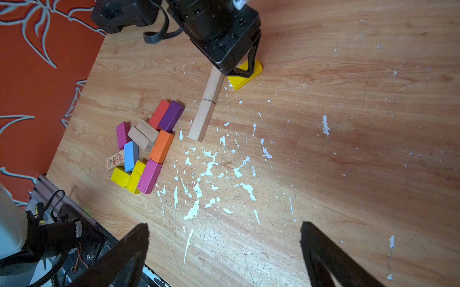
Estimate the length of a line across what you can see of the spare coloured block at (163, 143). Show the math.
Actual size ≈ 6.1 cm
Opposite edges: (155, 161), (168, 132)
Size in the image = sqrt((168 - 155)^2 + (161 - 132)^2) = 32 px
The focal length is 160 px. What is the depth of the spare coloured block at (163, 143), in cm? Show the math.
Distance = focal length * actual size / size in the image = 160 * 6.1 / 32 = 30.5 cm
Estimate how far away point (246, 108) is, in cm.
28.8
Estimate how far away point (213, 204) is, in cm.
27.0
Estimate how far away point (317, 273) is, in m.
0.081
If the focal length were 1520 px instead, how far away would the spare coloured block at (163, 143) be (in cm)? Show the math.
Distance = focal length * actual size / size in the image = 1520 * 6.1 / 32 = 289.8 cm
